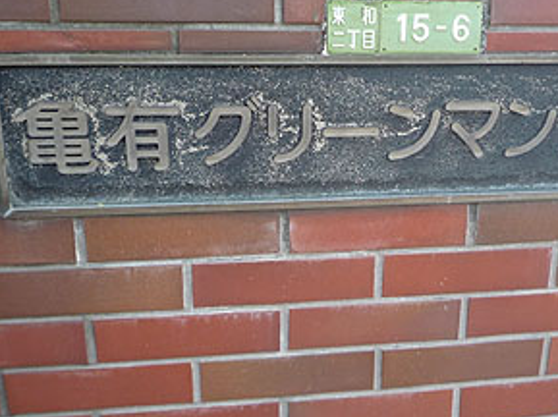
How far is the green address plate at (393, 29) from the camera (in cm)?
76.6
